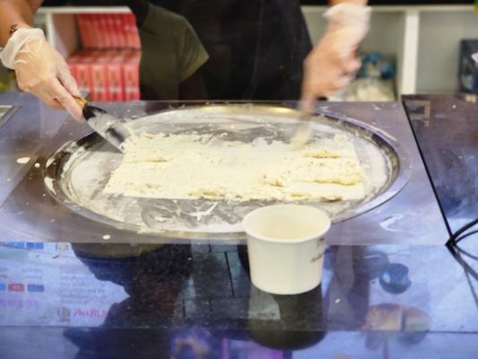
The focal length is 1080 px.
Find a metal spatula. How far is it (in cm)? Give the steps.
Position in the image: (104, 124)
Endpoints: (74, 98), (124, 142)
Size in the image = √((124 − 74)² + (142 − 98)²) = 67 px
Physical size ≈ 8.6 cm
Depth = focal length × physical size / size in the image = 1080 × 8.6 / 67 = 138.6 cm
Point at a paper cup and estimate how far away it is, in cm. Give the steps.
Position in the image: (286, 248)
Endpoints: (283, 293), (288, 205)
Size in the image = √((288 − 283)² + (293 − 205)²) = 88 px
Physical size ≈ 8.6 cm
Depth = focal length × physical size / size in the image = 1080 × 8.6 / 88 = 105.5 cm
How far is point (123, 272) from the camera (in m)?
1.095
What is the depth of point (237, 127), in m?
1.479
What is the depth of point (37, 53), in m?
1.396
